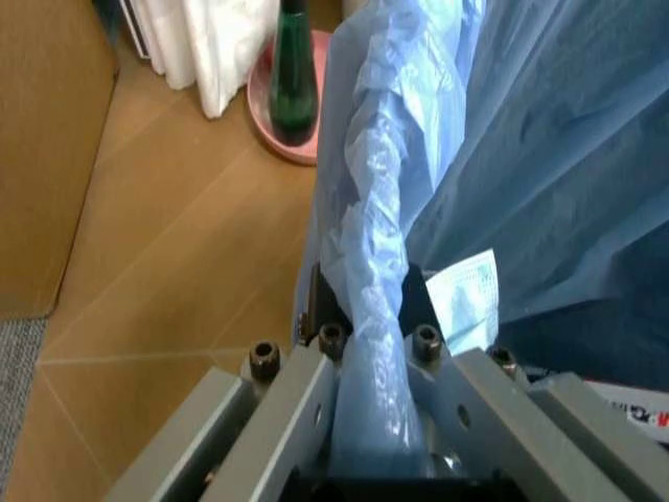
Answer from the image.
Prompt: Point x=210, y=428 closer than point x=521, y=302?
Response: Yes.

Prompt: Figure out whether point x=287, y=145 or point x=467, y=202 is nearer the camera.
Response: Point x=467, y=202.

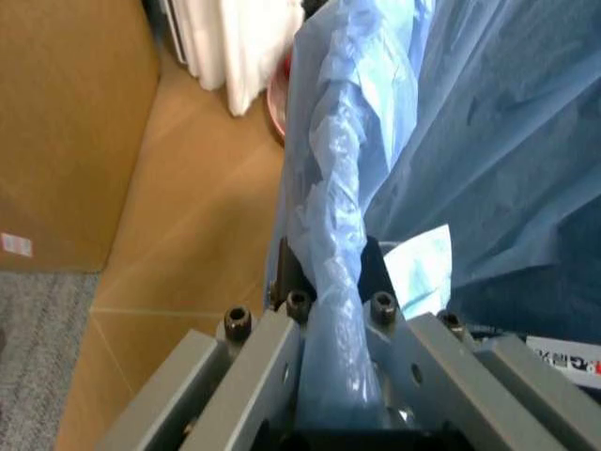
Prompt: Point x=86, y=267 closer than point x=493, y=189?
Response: No.

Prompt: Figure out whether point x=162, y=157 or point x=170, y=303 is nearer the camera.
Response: Point x=170, y=303.

